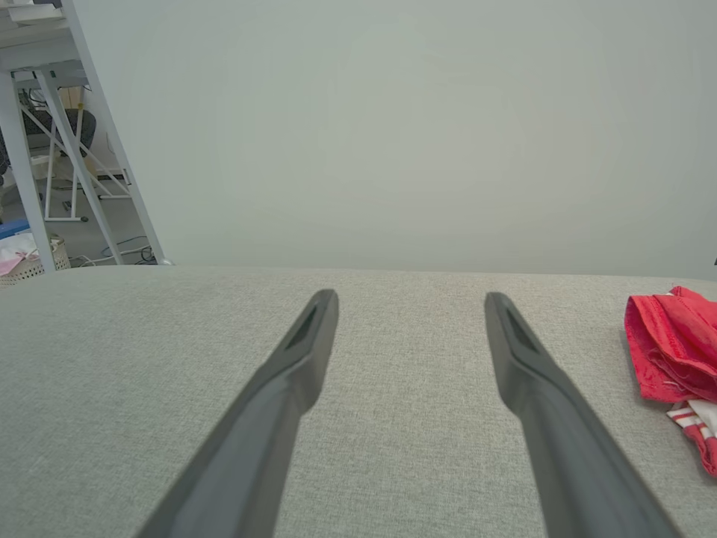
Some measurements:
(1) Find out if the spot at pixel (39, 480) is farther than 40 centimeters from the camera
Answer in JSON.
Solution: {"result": false}
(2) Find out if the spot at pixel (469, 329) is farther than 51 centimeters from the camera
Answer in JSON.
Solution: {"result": false}
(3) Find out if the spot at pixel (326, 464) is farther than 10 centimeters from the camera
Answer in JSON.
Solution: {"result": true}
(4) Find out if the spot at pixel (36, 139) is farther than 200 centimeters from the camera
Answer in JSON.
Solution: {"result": true}
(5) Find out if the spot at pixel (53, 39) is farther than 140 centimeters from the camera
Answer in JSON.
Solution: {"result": false}
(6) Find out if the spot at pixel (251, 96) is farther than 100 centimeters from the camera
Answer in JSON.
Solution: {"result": false}
